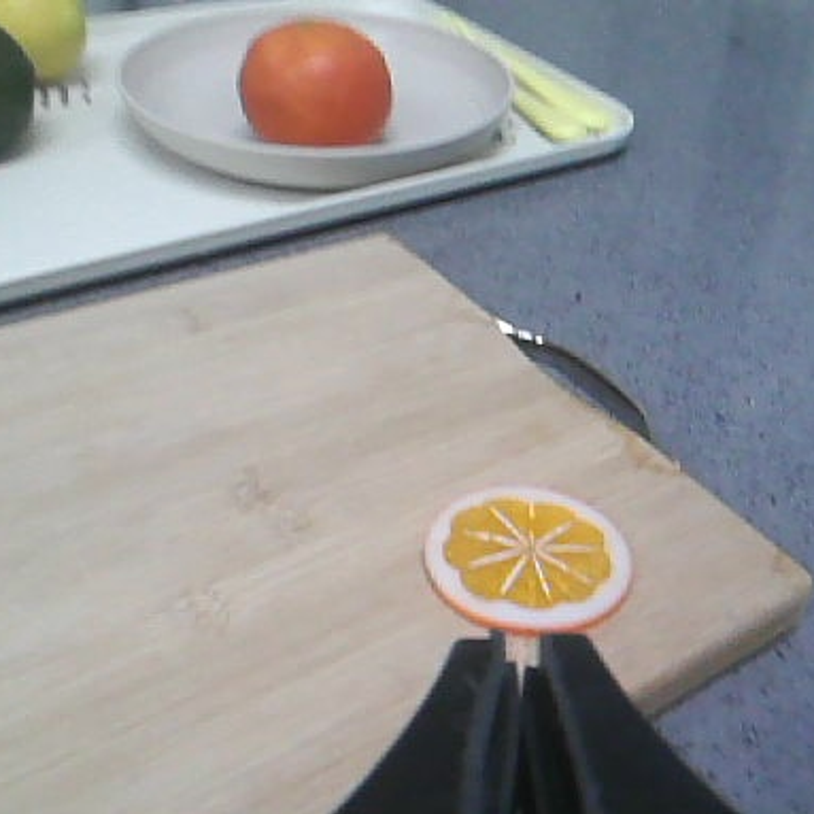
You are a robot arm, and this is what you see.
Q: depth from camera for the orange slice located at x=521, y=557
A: I'd say 29.0 centimeters.
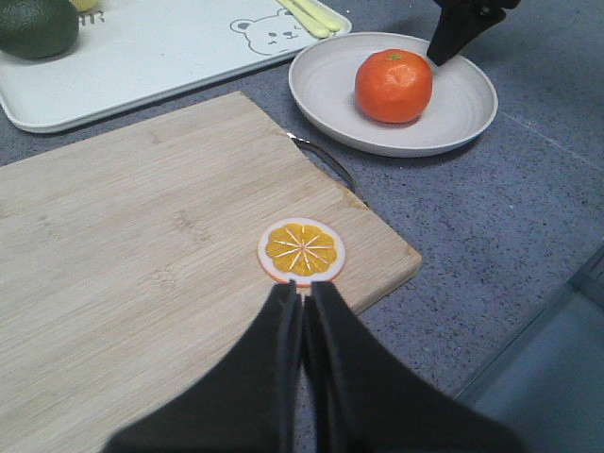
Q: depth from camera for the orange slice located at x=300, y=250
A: I'd say 30.5 centimeters.
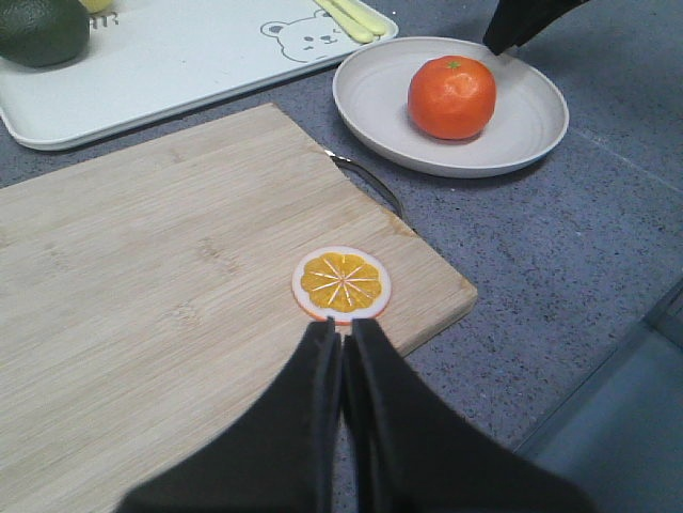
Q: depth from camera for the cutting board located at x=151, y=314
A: I'd say 29.0 centimeters.
